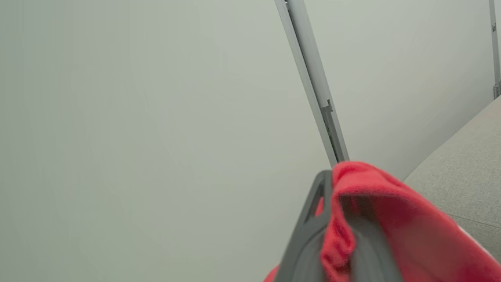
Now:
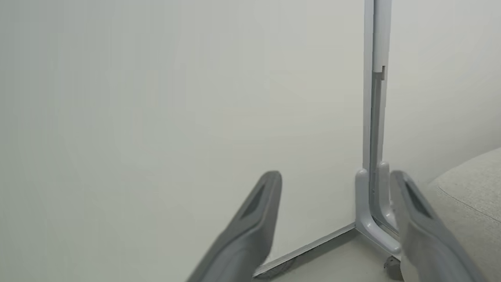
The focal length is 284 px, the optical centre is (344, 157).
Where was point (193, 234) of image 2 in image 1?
out of view
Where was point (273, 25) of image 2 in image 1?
[218, 102]
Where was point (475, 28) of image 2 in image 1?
[398, 37]
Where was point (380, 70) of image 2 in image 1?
[326, 104]
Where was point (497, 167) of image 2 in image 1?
[444, 164]
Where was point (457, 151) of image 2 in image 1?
[420, 145]
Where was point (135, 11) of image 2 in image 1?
[95, 136]
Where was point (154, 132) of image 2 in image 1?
[143, 230]
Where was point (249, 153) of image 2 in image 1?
[232, 216]
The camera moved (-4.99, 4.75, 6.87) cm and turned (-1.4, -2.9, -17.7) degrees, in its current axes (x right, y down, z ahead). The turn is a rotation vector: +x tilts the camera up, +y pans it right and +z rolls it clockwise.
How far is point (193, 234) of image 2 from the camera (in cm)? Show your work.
Match in image 1: out of view, so can't triangulate
Depth by eye ~ 55.5 cm
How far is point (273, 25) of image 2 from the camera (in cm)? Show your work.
Match in image 1: (218, 102)
Lens distortion: small
Corrected for the turn = (218, 102) rotated by (1.4, 2.9, 17.7) degrees = (257, 63)
Disparity in y = 63 - 25 = 38 px
Pixels from centre = 63 - 157 = -94 px
Depth = (focal length * move down - pixels from centre * move ahead) / disparity = (284 * 4.75 - (-94) * 6.87) / 38 = (1349 - (-645.78)) / 38 = 1994.78 / 38 = 52.5 cm
